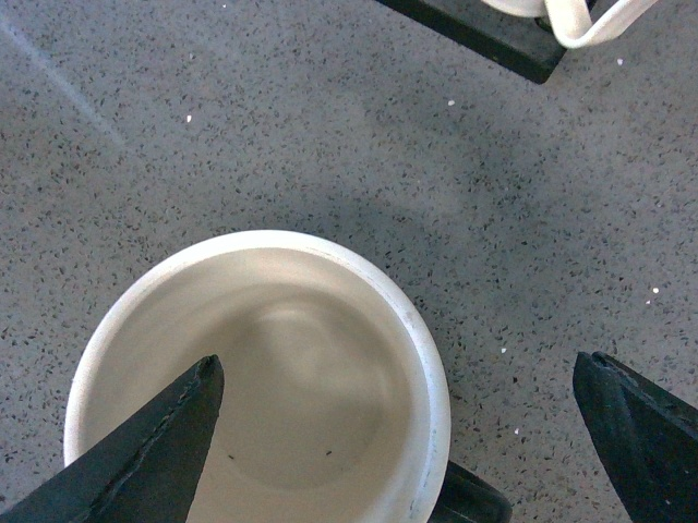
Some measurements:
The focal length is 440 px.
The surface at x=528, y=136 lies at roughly 23cm from the camera.
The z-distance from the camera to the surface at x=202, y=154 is 23cm.
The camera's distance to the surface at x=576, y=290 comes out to 21cm.
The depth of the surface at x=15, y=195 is 22cm.
